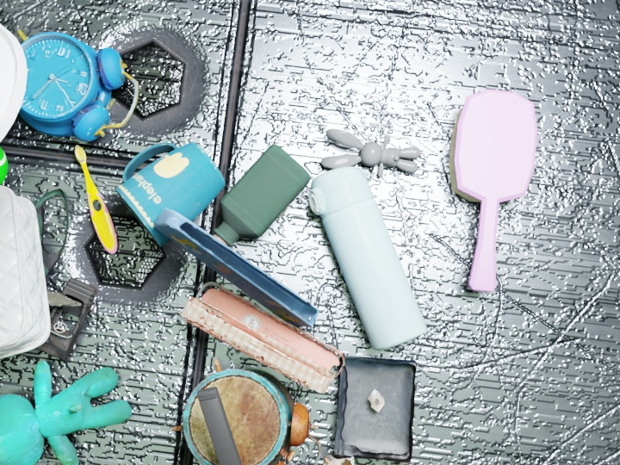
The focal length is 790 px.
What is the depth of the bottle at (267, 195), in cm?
89.7
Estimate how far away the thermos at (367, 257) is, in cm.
88.9
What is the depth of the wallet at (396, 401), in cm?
89.8
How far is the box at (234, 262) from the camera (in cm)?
85.8
